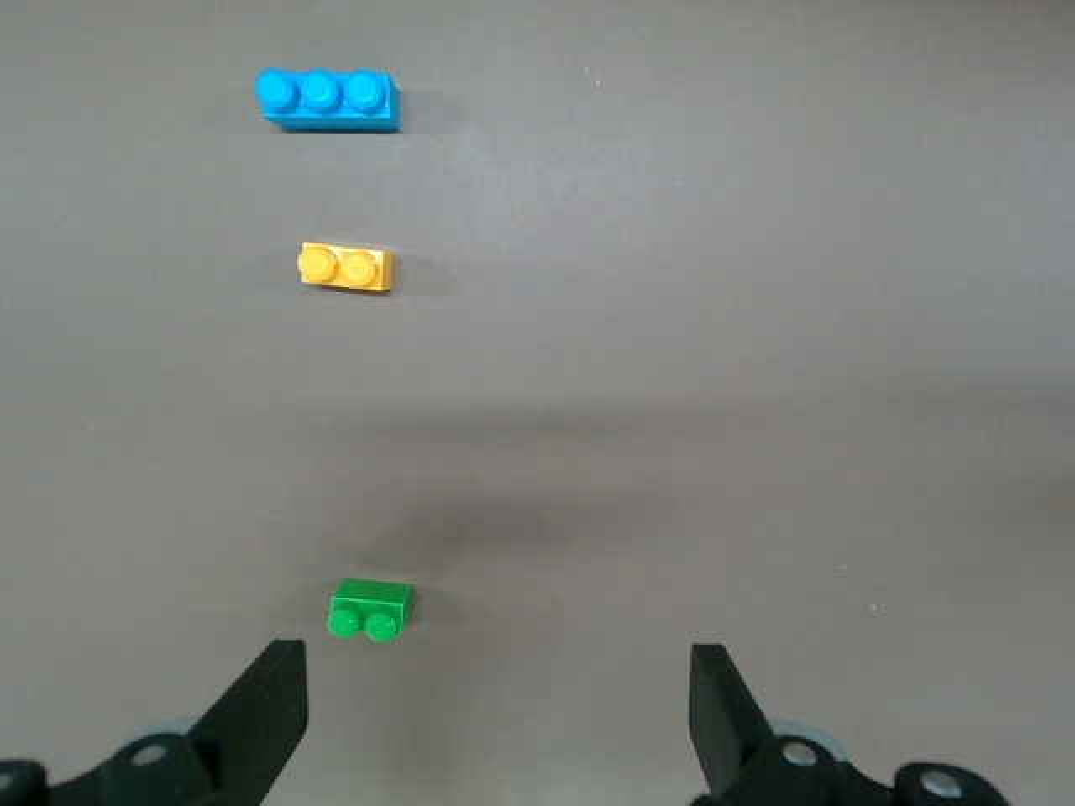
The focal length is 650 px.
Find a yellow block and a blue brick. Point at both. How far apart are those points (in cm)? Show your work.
Yellow block: pixel (338, 267), depth: about 49.6 cm
Blue brick: pixel (319, 99), depth: about 46.2 cm
Difference in the image plane: about 11.3 cm
Depth difference = 49.6 - 46.2 = 3.4 cm
Straight-line distance = sqrt(difference in the image plane^2 + depth difference^2) = sqrt(11.3^2 + 3.4^2) = 11.8 cm
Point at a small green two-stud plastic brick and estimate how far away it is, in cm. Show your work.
Pixel: (367, 605)
Edge pixels: (331, 606), (407, 615)
Apparent span = sqrt((407 - 331)^2 + (615 - 606)^2) = 77 px
Actual span: about 6.6 cm
Distance from the camera = focal length * actual span / apparent span = 650 * 6.6 / 77 = 55.7 cm
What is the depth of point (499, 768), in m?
0.635
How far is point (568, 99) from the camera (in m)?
0.517
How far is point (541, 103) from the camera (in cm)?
51.7
